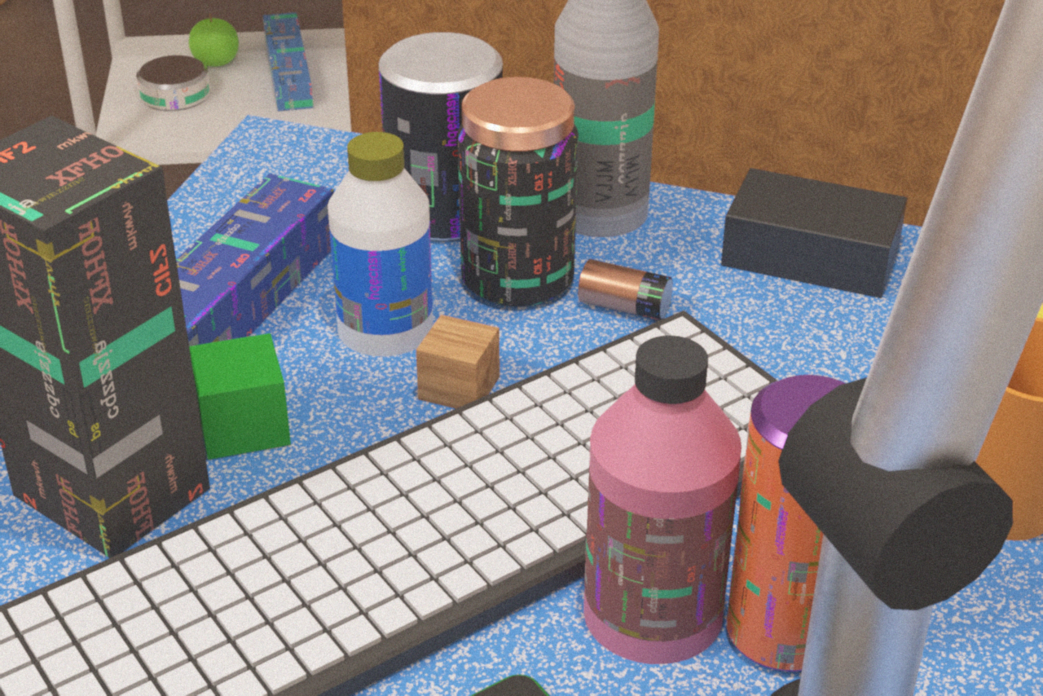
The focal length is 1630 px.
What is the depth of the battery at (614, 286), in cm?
94.6
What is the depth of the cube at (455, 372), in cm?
87.1
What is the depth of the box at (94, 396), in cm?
77.4
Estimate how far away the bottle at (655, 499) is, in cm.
70.5
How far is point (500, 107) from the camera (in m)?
0.902
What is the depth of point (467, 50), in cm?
97.9
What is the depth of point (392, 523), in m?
0.784
